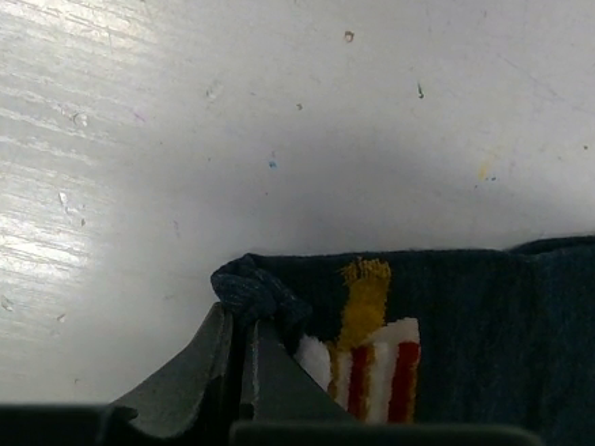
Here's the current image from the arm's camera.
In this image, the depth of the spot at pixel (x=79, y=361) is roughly 148 millimeters.
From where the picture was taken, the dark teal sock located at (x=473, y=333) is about 167 millimeters away.
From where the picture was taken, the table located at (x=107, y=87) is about 136 millimeters away.
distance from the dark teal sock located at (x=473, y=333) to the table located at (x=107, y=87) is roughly 129 millimeters
